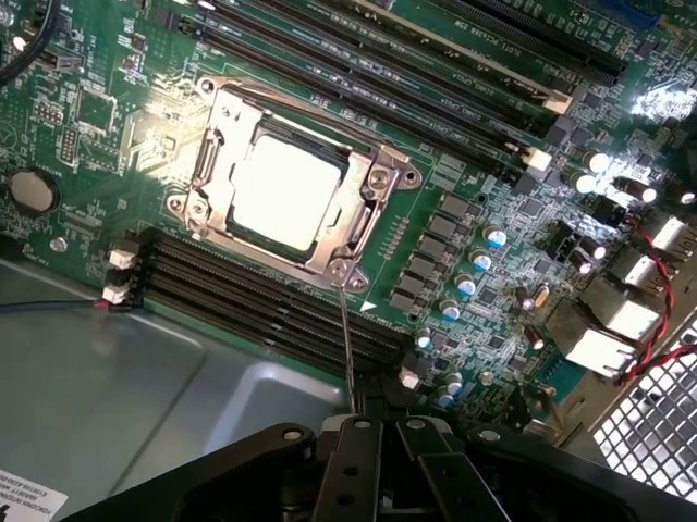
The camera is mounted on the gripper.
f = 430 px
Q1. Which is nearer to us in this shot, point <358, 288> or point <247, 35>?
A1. point <247, 35>

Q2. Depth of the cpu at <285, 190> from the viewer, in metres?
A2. 0.188

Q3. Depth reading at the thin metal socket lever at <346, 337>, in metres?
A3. 0.216

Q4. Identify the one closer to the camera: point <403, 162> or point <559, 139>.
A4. point <559, 139>

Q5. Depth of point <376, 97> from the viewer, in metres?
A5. 0.175

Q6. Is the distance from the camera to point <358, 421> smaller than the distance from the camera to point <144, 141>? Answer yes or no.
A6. yes

